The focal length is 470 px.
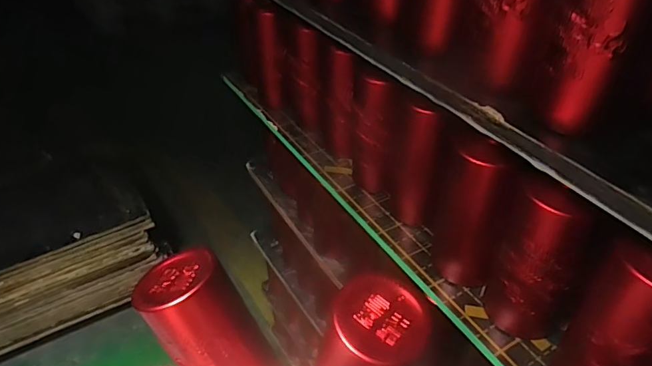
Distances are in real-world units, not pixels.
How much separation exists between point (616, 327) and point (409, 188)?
0.292m

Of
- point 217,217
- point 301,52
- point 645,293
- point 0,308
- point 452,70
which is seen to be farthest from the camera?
point 217,217

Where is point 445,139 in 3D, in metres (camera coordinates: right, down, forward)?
(0.131, -0.047, 0.506)

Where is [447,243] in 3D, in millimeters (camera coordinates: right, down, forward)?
(144, 72, 545)

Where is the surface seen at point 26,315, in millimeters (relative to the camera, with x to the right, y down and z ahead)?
(-925, 410, 1474)

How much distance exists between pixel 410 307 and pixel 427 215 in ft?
0.727

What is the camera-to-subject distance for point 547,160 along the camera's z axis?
356 millimetres

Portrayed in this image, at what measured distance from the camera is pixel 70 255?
148.2 centimetres

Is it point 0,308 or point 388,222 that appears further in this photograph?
point 0,308

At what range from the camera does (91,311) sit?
156.8cm

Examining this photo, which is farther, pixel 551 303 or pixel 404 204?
pixel 404 204

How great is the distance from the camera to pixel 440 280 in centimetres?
54.1

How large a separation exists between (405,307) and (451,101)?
194 millimetres

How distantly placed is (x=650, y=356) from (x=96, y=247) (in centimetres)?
151.9

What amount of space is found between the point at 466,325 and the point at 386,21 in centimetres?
36.3

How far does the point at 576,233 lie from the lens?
1.271ft

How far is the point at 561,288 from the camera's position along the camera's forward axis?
1.397ft

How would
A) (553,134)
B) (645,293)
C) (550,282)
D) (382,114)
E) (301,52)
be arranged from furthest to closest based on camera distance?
(301,52), (382,114), (550,282), (553,134), (645,293)

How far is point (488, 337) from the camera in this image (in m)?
0.482

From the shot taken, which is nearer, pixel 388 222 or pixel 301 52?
pixel 388 222

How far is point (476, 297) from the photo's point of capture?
0.523 meters

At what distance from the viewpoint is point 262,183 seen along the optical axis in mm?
1076

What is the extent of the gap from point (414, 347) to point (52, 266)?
1.434 m
